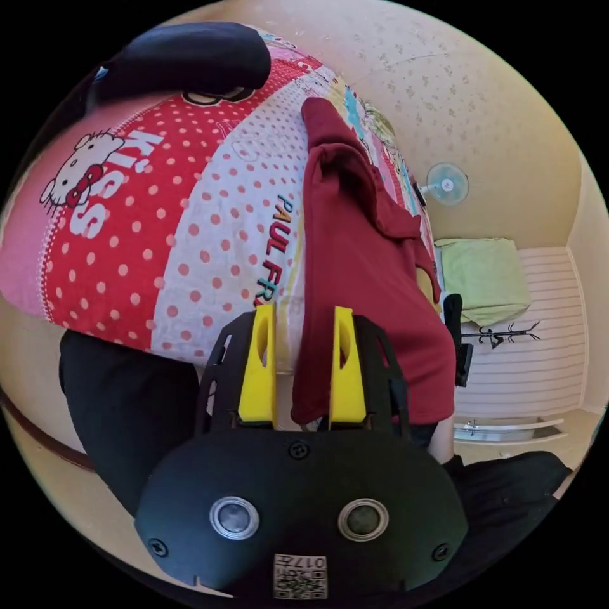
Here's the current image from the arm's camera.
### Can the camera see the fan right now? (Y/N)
Y

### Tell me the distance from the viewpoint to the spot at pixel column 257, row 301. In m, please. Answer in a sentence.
In this image, the depth of the spot at pixel column 257, row 301 is roughly 0.155 meters.

